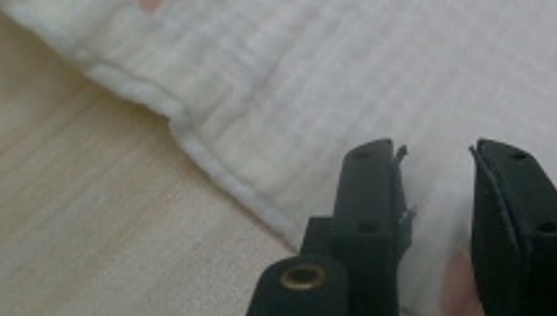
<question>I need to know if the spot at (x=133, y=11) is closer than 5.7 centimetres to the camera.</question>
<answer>no</answer>
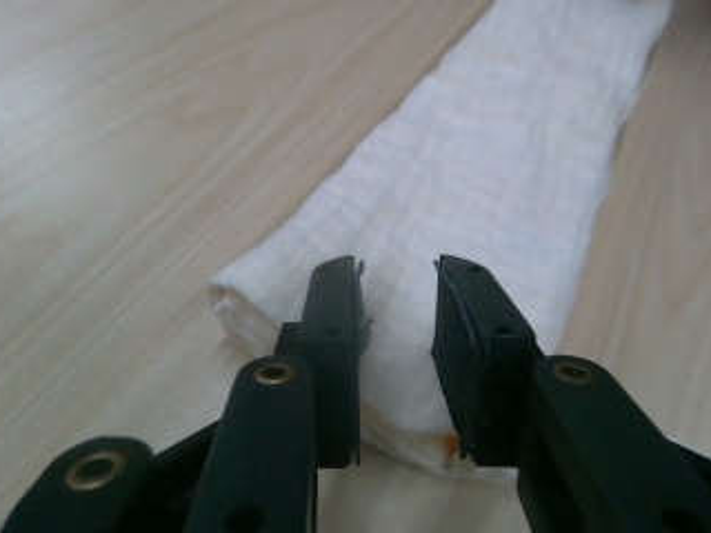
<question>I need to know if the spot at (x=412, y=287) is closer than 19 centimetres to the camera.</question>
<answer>yes</answer>
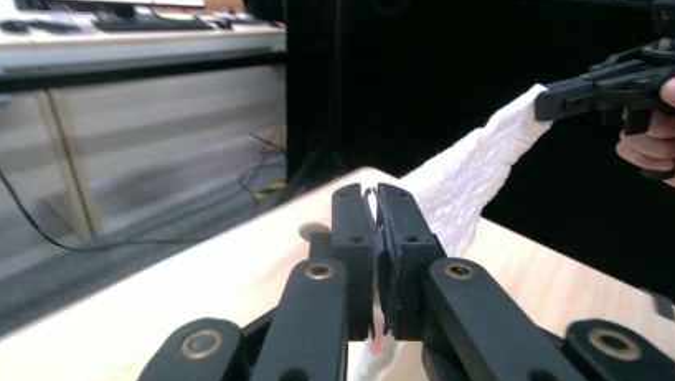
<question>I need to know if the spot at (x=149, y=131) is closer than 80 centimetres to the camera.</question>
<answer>no</answer>
